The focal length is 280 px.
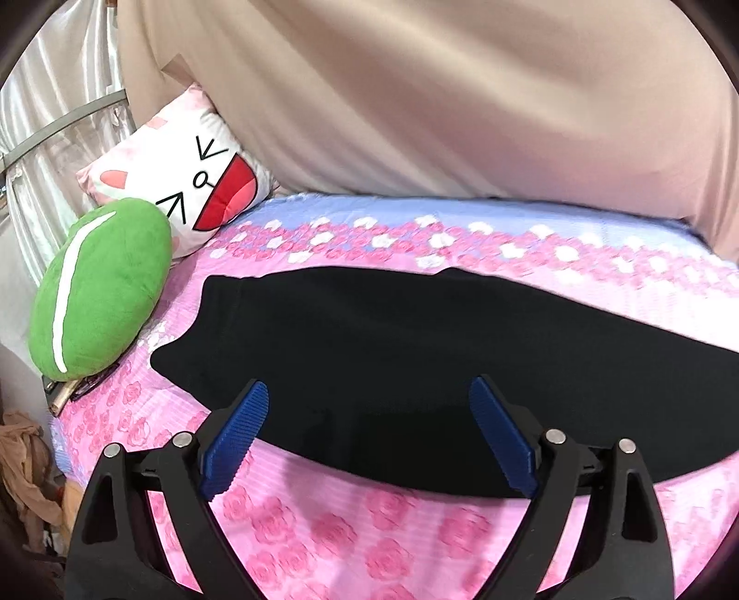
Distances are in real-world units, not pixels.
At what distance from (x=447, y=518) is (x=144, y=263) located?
1.605 ft

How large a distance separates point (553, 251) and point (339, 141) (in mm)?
405

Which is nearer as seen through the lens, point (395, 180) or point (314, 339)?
point (314, 339)

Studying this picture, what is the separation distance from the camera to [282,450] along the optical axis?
0.692 ft

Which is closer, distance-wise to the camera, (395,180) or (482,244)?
(482,244)

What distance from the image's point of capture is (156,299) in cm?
35.9

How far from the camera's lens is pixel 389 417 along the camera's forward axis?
0.221 m

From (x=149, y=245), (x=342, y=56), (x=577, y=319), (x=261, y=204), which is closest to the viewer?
(x=577, y=319)

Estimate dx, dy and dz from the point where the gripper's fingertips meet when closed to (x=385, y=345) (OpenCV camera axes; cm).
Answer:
(1.7, 0.9, 14.5)

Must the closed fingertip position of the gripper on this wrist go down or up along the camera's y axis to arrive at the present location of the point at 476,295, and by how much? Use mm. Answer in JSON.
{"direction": "up", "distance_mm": 40}

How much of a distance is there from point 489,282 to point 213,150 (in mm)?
582

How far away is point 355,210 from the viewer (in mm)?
532

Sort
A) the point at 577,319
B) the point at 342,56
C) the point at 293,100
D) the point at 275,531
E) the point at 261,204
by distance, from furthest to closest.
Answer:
the point at 261,204, the point at 293,100, the point at 342,56, the point at 577,319, the point at 275,531

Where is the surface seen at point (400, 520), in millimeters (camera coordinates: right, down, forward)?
(23, 157, 157)

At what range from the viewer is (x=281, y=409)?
0.238 m

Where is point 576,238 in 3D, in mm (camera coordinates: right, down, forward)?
(341, -100, 367)

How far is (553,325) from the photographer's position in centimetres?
24.3

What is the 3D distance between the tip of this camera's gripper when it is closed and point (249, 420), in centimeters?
5.9

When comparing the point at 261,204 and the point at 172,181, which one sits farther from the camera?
the point at 261,204

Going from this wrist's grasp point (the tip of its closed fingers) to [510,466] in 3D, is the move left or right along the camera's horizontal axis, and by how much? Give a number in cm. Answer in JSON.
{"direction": "right", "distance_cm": 4.6}

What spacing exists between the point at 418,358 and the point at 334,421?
0.314ft

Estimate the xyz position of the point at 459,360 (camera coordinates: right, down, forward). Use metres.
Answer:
(0.084, 0.056, 0.249)

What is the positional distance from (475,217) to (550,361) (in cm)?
29.9

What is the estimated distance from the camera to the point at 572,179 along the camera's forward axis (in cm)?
33.9

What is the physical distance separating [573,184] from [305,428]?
1.660 feet

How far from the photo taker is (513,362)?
234 mm

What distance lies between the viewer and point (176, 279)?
46.0 cm
